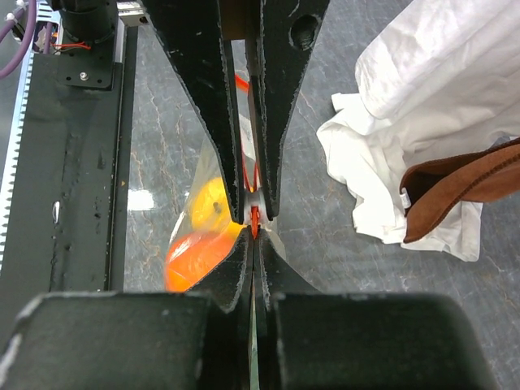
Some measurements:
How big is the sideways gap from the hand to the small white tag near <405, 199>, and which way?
right by 21.2 centimetres
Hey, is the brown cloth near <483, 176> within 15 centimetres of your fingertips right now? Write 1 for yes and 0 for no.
0
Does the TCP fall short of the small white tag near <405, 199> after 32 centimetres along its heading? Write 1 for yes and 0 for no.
0
